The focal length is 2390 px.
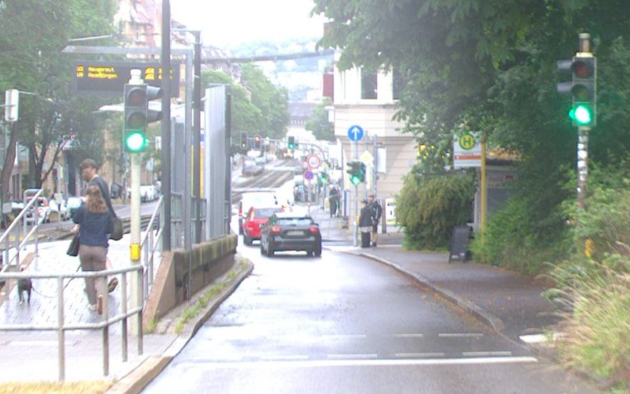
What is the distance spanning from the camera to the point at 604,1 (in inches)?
1198

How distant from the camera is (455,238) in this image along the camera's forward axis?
7841cm

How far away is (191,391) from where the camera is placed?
2123 centimetres

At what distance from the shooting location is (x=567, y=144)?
45.8m

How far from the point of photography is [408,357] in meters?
25.7

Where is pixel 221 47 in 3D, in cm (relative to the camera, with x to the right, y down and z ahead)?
(-178, -282, 4585)

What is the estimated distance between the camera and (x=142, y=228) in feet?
105

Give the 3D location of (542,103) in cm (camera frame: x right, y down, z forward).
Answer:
(417, -170, 4377)

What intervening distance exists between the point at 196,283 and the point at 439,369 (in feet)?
39.7

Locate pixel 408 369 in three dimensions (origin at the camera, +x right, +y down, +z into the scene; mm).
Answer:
(927, 1697, 23769)

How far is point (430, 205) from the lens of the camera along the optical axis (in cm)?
7864

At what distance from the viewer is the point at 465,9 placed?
105 feet

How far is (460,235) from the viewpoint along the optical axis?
3068 inches
